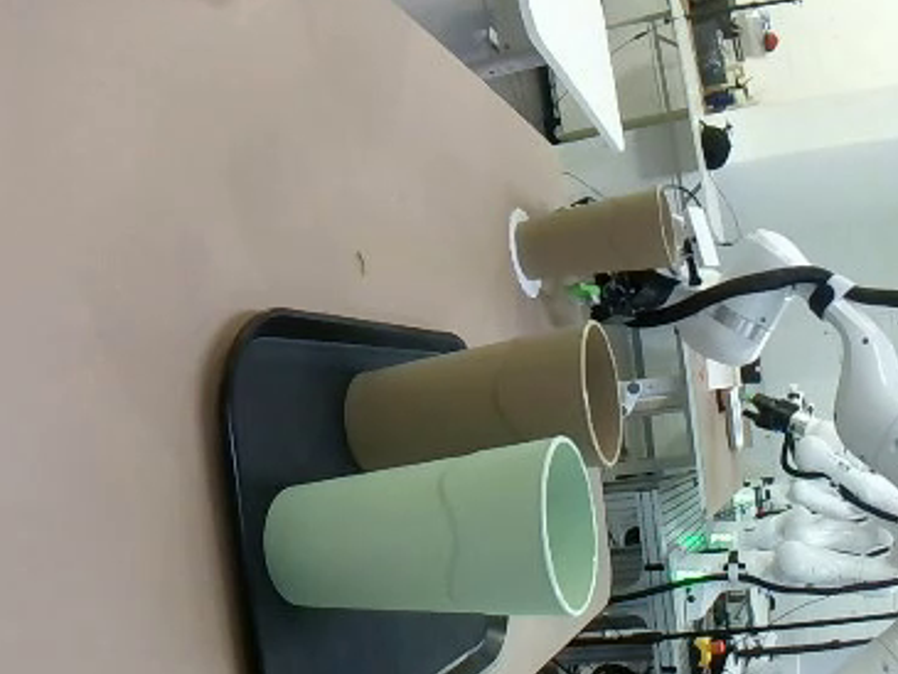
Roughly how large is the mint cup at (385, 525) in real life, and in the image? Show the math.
True size ≈ 16.8 cm
Endpoints: (266, 525), (596, 525)
Apparent size = 596 − 266 = 330 px
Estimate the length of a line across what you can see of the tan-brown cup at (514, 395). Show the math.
True size ≈ 16.7 cm
Endpoints: (347, 397), (618, 394)
Apparent size = √((618 − 347)² + (397 − 394)²) = 271 px
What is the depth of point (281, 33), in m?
0.507
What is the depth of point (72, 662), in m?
0.308
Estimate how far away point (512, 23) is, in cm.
108.7
